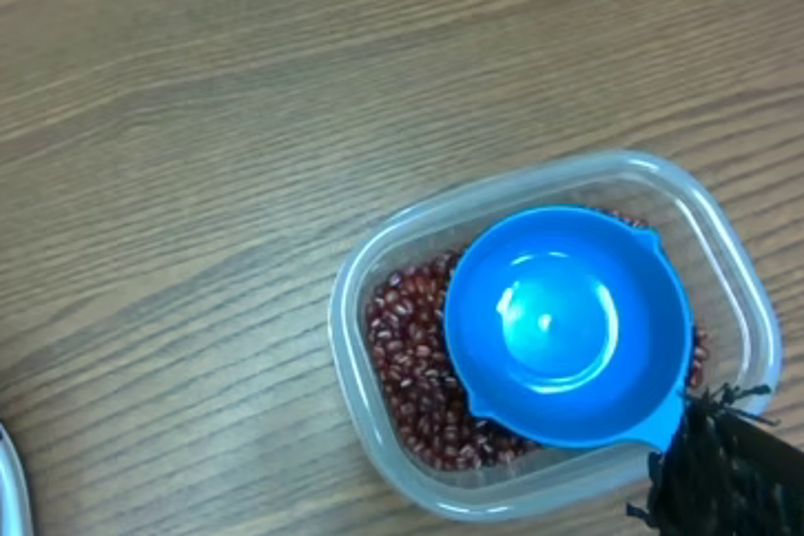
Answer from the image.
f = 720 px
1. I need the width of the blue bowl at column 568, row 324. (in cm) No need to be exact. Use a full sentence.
In reality, the blue bowl at column 568, row 324 is 9 cm wide.
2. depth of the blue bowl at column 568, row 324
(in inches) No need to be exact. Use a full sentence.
The distance from the camera to the blue bowl at column 568, row 324 is 11 in.
